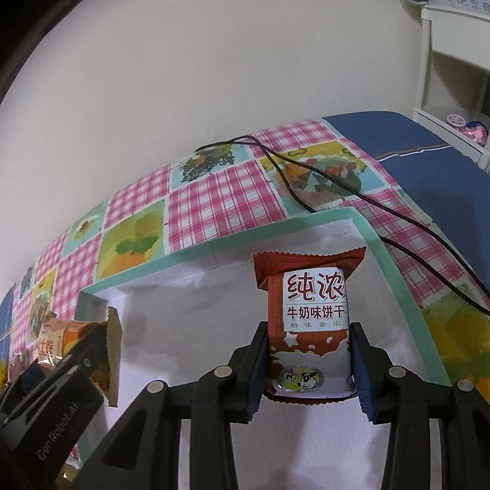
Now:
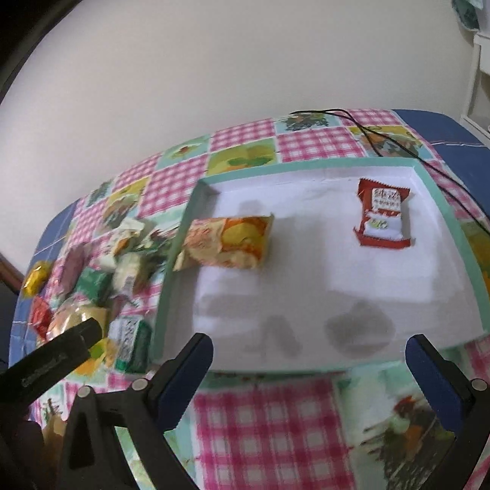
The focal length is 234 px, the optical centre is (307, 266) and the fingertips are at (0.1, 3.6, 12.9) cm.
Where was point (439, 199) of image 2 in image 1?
[390, 271]
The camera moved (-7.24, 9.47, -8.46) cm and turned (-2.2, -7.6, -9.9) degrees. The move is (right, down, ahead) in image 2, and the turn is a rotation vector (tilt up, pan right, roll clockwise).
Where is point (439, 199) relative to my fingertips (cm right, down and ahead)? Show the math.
In image 1: (390, 271)
Lens distortion: too large to triangulate
Depth by eye ≈ 22.9 cm
Right of the camera ≈ 15.2 cm
Down from the camera ≈ -7.7 cm
Offset = (right, down, depth) − fingertips = (15.2, -7.7, 22.9) − (0.1, 3.6, 12.9) = (15.1, -11.3, 10.0) cm
Between the fingers? no
